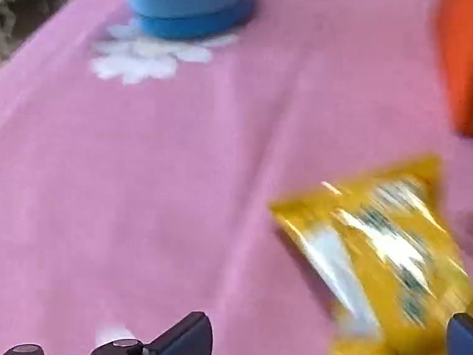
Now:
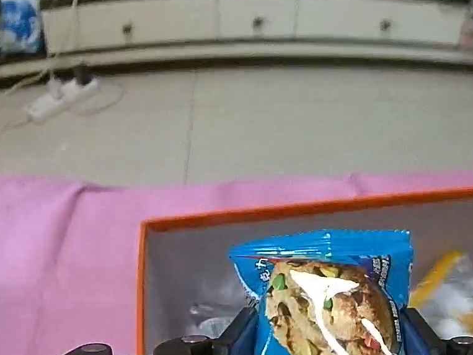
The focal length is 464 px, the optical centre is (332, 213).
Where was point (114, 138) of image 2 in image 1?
hidden
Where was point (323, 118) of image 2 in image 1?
out of view
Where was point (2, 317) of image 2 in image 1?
[298, 6]
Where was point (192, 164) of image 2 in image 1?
hidden
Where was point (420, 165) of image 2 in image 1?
out of view
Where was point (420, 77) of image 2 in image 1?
out of view
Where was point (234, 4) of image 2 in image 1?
out of view
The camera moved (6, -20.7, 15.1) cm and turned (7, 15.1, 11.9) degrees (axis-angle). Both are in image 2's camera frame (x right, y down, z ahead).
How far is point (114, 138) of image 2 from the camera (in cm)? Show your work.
In image 1: hidden, so can't triangulate
Estimated depth ≈ 110.0 cm
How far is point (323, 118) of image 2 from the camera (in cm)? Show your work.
In image 1: out of view, so can't triangulate
Estimated depth ≈ 125.8 cm
